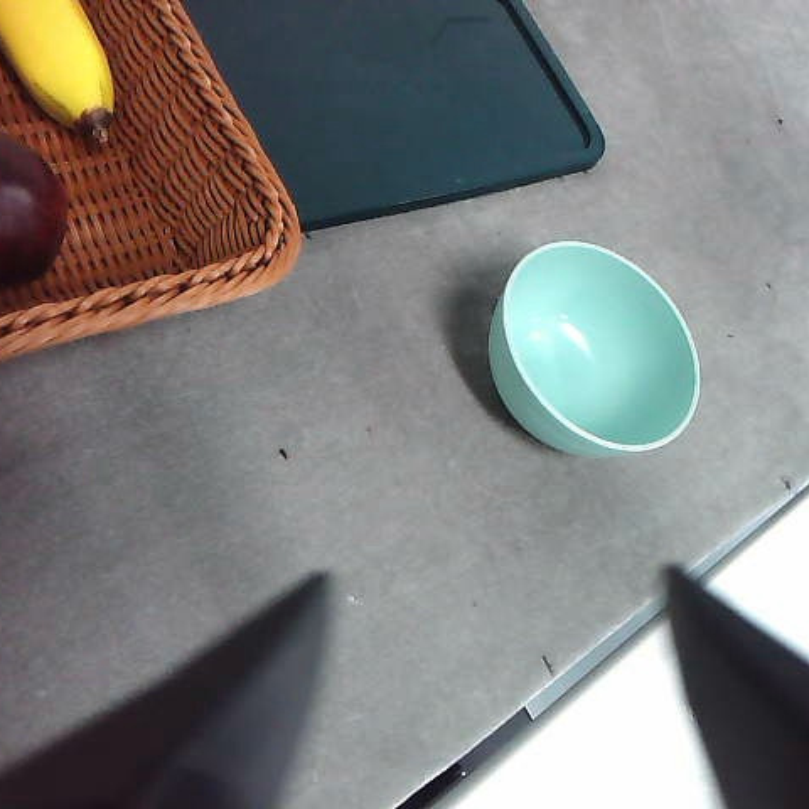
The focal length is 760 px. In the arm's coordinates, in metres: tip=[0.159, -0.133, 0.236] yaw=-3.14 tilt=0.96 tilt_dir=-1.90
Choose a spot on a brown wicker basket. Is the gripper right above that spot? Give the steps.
Brown wicker basket: at (181, 218)
Going straight down, the gripper lands at: (267, 746)
Error right in the image ≈ -0.075 m
Error up in the image ≈ 0.212 m
Image right, in the arm's axes = (cos(yaw), sin(yaw)) = (cos(-3.14), sin(-3.14)) = (-1.000, -0.002)
Image up, in the arm's axes = (-sin(yaw), cos(yaw)) = (0.002, -1.000)
Move = error right × image right + error up × image up = -0.075 × (-1.000, -0.002) + 0.212 × (0.002, -1.000) = (0.075, -0.212) m
New position = tip + move = (0.159, -0.133) + (0.075, -0.212) = (0.234, -0.345) m
Distance to move = √(0.075² + (-0.212)²) = 0.225 m
Lined up (within 0.02 m)? 0.225 ≥ 0.02, so no
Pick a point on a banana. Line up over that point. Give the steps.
Banana: at (46, 37)
Going straight down, the gripper lands at: (267, 746)
Error right in the image ≈ -0.140 m
Error up in the image ≈ 0.255 m
Image right, in the arm's axes = (cos(yaw), sin(yaw)) = (cos(-3.14), sin(-3.14)) = (-1.000, -0.002)
Image up, in the arm's axes = (-sin(yaw), cos(yaw)) = (0.002, -1.000)
Move = error right × image right + error up × image up = -0.140 × (-1.000, -0.002) + 0.255 × (0.002, -1.000) = (0.141, -0.255) m
New position = tip + move = (0.159, -0.133) + (0.141, -0.255) = (0.300, -0.388) m
Distance to move = √(0.141² + (-0.255)²) = 0.291 m
Lined up already (within 0.02 m)? 0.291 ≥ 0.02, so no
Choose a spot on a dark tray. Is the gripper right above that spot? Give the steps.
Dark tray: at (383, 105)
Going straight down, the gripper lands at: (267, 746)
Error right in the image ≈ 0.014 m
Error up in the image ≈ 0.349 m
Image right, in the arm's axes = (cos(yaw), sin(yaw)) = (cos(-3.14), sin(-3.14)) = (-1.000, -0.002)
Image up, in the arm's axes = (-sin(yaw), cos(yaw)) = (0.002, -1.000)
Move = error right × image right + error up × image up = 0.014 × (-1.000, -0.002) + 0.349 × (0.002, -1.000) = (-0.013, -0.349) m
New position = tip + move = (0.159, -0.133) + (-0.013, -0.349) = (0.146, -0.482) m
Distance to move = √((-0.013)² + (-0.349)²) = 0.349 m
Lined up (within 0.02 m)? 0.349 ≥ 0.02, so no
